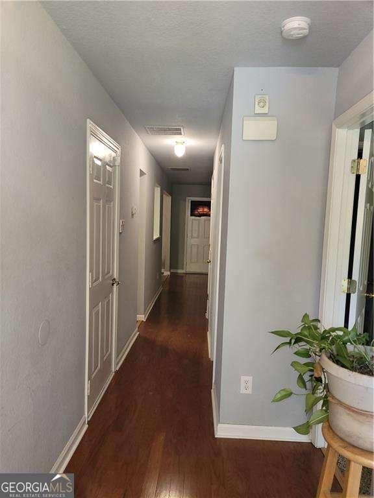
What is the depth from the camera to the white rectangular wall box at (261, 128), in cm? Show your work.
Edge pixels: (242, 128), (277, 128)
Actual size parallel to the image plane ≈ 21.9 cm
Size in pixels = 277 − 242 = 35 px
Focal length ≈ 320 px
Distance from the camera = focal length × actual size / size in pixels = 320 × 21.9 / 35 = 200.2 cm
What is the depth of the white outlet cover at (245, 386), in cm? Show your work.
Edge pixels: (246, 375), (246, 394)
Actual size parallel to the image plane ≈ 12.4 cm
Size in pixels = 394 − 375 = 19 px
Distance from the camera = focal length × actual size / size in pixels = 320 × 12.4 / 19 = 208.8 cm
